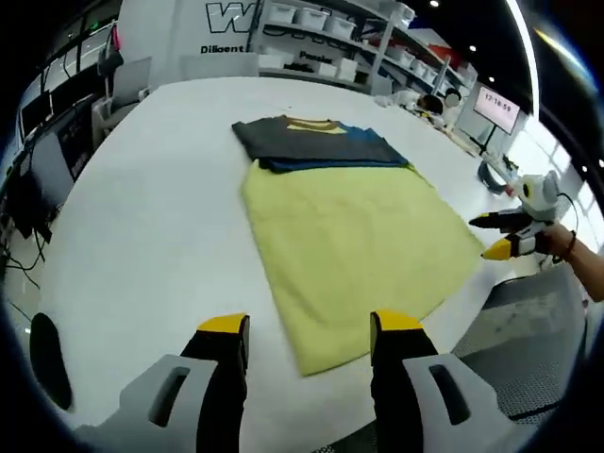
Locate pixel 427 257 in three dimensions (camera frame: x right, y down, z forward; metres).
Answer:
(0.154, 0.039, 0.218)

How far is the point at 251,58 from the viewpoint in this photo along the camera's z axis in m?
0.79

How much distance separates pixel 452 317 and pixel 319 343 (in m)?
0.16

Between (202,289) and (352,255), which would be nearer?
(202,289)

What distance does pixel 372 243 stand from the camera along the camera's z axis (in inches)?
8.36

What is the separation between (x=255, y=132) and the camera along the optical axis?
0.31 m

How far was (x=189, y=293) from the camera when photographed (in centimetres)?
13.3

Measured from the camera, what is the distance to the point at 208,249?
16.3 centimetres

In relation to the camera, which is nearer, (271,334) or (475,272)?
(271,334)

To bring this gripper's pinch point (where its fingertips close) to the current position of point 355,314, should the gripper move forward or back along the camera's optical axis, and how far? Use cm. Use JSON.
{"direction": "forward", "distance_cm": 3.0}

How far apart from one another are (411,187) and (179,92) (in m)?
0.78

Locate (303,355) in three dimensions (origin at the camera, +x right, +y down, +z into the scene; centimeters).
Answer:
(-0.2, 9.4, 12.4)

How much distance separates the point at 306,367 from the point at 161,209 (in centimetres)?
20.6

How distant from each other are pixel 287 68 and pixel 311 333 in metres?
2.39

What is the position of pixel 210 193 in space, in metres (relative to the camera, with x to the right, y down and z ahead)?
(-0.109, -0.037, 0.208)

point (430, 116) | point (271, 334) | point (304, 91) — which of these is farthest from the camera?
point (430, 116)

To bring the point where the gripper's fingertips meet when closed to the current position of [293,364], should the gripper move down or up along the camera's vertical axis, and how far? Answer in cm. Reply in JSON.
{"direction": "down", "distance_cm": 4.9}

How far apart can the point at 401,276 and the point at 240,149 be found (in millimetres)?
279

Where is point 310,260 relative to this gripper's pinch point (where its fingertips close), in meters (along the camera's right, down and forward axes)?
(0.006, -0.019, 0.056)

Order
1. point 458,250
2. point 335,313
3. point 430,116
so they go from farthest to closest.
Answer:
point 430,116 > point 458,250 > point 335,313

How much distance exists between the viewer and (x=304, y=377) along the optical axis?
0.372 feet

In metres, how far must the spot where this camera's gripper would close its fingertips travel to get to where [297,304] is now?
0.03

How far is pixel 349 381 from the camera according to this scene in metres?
0.12

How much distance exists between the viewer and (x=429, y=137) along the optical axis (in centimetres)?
73.5

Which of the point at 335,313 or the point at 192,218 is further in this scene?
the point at 192,218

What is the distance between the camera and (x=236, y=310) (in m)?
0.14

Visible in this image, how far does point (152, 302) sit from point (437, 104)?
227.8 centimetres
